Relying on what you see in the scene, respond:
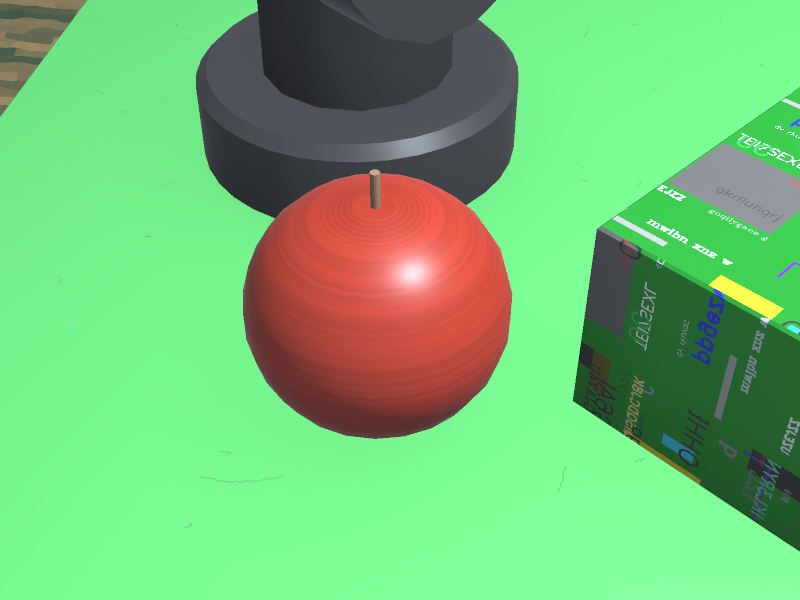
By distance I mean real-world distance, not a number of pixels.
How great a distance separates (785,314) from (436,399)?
3.31 inches

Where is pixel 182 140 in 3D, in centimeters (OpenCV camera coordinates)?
(-8.0, -5.8, 42.2)

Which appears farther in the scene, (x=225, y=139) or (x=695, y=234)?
(x=225, y=139)

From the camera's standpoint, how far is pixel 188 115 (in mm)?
435

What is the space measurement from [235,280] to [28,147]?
0.11 meters

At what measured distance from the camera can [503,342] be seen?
29.6 centimetres

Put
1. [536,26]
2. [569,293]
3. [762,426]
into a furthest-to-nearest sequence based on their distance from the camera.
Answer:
1. [536,26]
2. [569,293]
3. [762,426]

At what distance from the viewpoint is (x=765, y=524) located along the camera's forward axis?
0.29 meters

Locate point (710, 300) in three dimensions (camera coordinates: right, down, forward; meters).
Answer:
(0.072, 0.000, 0.266)

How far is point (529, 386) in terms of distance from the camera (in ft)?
1.08

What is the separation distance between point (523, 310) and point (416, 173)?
56 millimetres

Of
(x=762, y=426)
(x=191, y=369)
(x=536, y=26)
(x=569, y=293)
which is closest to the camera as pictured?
(x=762, y=426)

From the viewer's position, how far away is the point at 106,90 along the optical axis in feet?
1.47

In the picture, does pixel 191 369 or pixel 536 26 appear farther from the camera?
pixel 536 26

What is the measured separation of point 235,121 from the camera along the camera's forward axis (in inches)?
14.56

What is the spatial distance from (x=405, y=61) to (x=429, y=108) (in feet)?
0.06

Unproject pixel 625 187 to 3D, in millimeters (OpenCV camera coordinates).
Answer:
(78, -39, 399)

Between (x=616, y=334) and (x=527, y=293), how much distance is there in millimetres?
65

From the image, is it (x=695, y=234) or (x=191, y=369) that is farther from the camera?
(x=191, y=369)

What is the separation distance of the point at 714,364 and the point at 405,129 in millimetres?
134

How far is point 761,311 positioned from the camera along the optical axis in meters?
0.26

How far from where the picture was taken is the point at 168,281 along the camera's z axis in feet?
1.19

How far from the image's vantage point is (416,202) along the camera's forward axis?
28.6 centimetres
